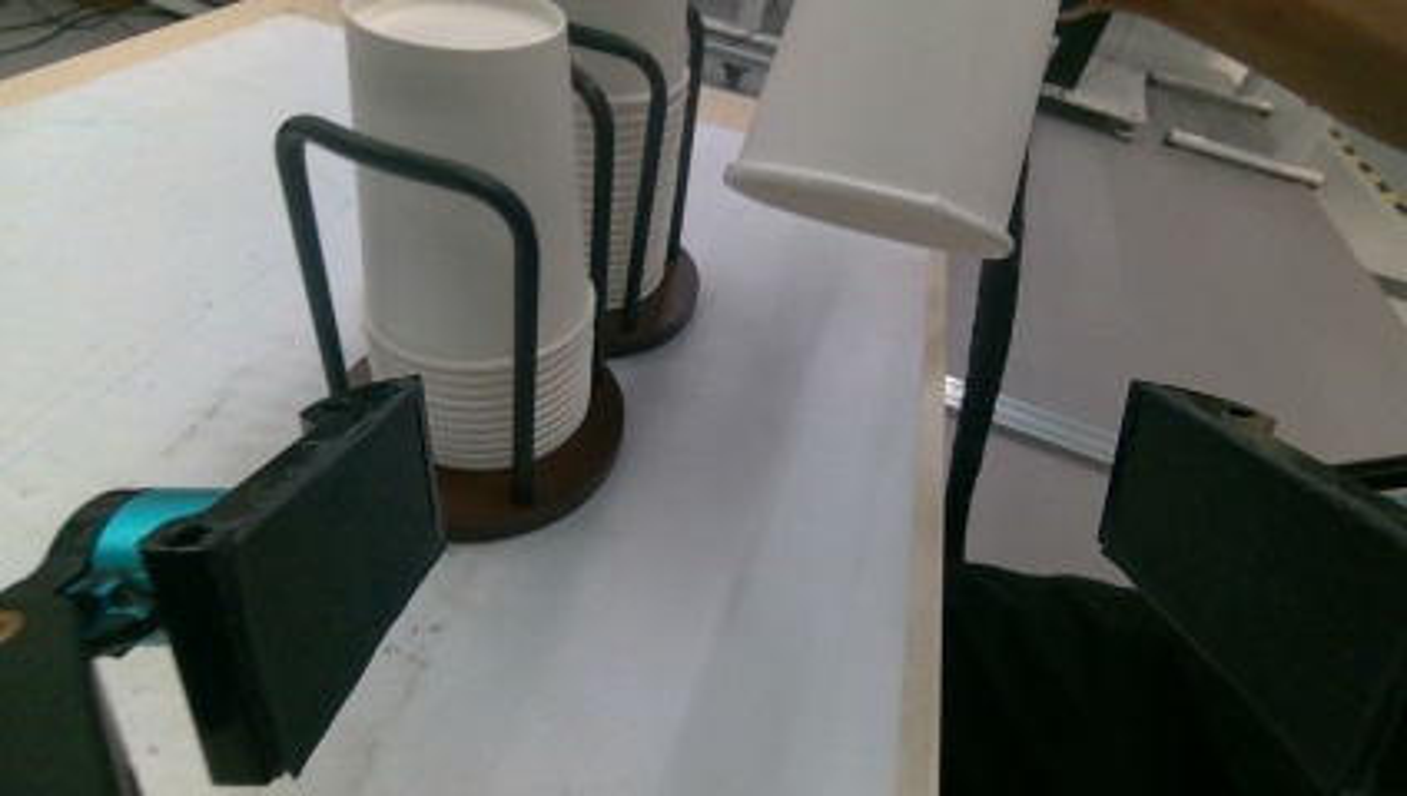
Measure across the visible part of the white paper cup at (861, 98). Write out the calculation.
Actual size ≈ 5.8 cm
Endpoints: (769, 80), (1026, 130)
Size in pixels = √((1026 - 769)² + (130 - 80)²) = 262 px
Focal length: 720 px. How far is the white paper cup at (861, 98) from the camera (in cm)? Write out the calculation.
Distance from the camera = focal length × actual size / size in pixels = 720 × 5.8 / 262 = 15.9 cm
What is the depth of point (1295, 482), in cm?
6.9
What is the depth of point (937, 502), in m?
0.287
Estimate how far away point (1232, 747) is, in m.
0.324
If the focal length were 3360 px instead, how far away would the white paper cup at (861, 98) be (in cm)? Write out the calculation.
Distance from the camera = focal length × actual size / size in pixels = 3360 × 5.8 / 262 = 74.4 cm
